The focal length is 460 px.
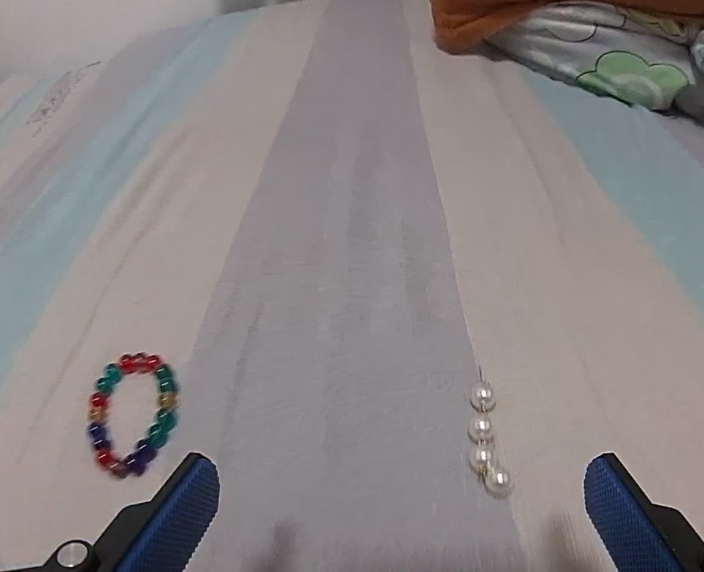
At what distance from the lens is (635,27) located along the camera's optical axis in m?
0.427

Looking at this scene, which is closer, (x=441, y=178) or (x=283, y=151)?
(x=441, y=178)

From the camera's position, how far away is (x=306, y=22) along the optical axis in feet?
2.357

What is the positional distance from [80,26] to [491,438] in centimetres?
123.0

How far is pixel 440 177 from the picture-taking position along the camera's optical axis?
343 mm

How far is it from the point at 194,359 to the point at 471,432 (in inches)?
5.76

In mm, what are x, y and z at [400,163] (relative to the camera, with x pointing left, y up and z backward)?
(-38, 101, -364)

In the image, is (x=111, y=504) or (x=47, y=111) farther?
(x=47, y=111)

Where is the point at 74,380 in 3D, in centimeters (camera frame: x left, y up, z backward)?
(16.6, -5.0, -22.9)

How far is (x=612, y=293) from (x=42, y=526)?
0.337m

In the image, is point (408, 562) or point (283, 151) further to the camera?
point (283, 151)

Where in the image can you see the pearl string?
[488,440]

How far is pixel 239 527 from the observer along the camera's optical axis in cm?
16.3

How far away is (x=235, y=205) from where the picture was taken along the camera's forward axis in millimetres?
344

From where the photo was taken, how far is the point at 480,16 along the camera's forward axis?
530 mm

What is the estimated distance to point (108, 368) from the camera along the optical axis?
0.226 metres

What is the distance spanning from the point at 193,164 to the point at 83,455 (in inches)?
11.59

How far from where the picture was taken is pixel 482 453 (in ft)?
0.572
